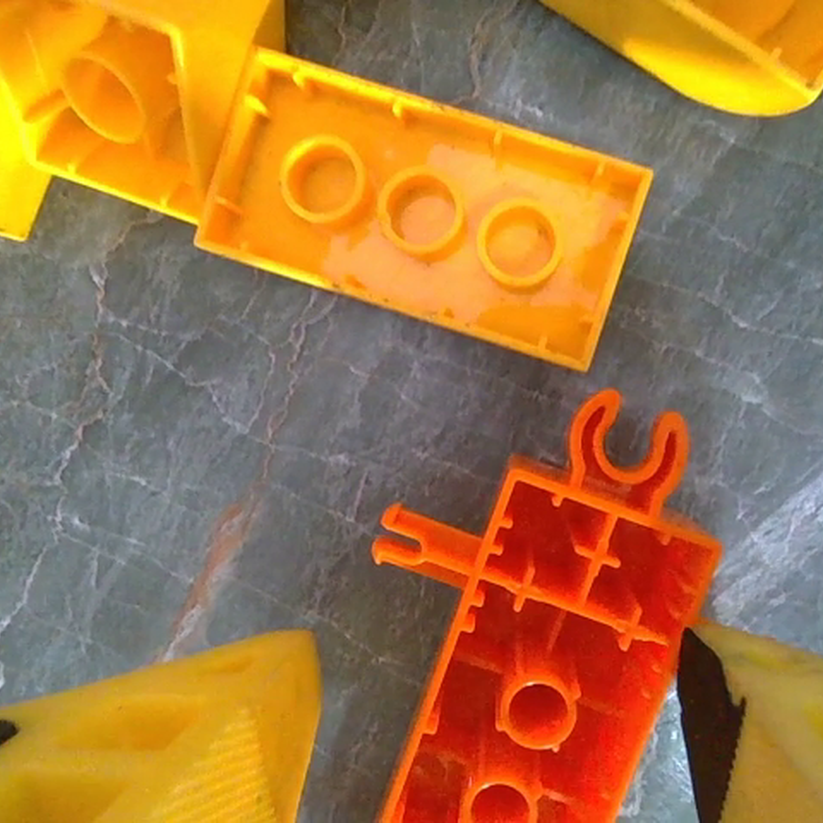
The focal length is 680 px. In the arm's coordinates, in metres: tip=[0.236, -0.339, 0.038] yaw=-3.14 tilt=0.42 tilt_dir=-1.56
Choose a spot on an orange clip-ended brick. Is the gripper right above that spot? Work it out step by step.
Orange clip-ended brick: pixel (582, 582)
Going straight down, the gripper lands at: (489, 636)
Gap right in the picture ≈ 0.013 m
Gap up in the picture ≈ 0.011 m
Picture right, in the arm's axes = (cos(yaw), sin(yaw)) = (cos(-3.14), sin(-3.14)) = (-1.000, -0.002)
Picture up, in the arm's axes = (-sin(yaw), cos(yaw)) = (0.002, -1.000)
Move = gap right * picture right + gap up * picture up = 0.013 * (-1.000, -0.002) + 0.011 * (0.002, -1.000) = (-0.013, -0.011) m
Goal = tip + move = (0.236, -0.339) + (-0.013, -0.011) = (0.223, -0.350) m
Length of the move = sqrt((-0.013)^2 + (-0.011)^2) = 0.017 m
Lined up (within 0.02 m)? 0.017 < 0.02, so yes
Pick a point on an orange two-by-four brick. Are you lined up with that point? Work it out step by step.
Orange two-by-four brick: pixel (472, 223)
Going straight down, the gripper lands at: (489, 636)
Gap right in the picture ≈ -0.002 m
Gap up in the picture ≈ 0.064 m
Picture right, in the arm's axes = (cos(yaw), sin(yaw)) = (cos(-3.14), sin(-3.14)) = (-1.000, -0.002)
Picture up, in the arm's axes = (-sin(yaw), cos(yaw)) = (0.002, -1.000)
Move = gap right * picture right + gap up * picture up = -0.002 * (-1.000, -0.002) + 0.064 * (0.002, -1.000) = (0.002, -0.064) m
Goal = tip + move = (0.236, -0.339) + (0.002, -0.064) = (0.238, -0.403) m
Length of the move = sqrt(0.002^2 + (-0.064)^2) = 0.064 m
Lined up (within 0.02 m)? 0.064 >= 0.02, so no
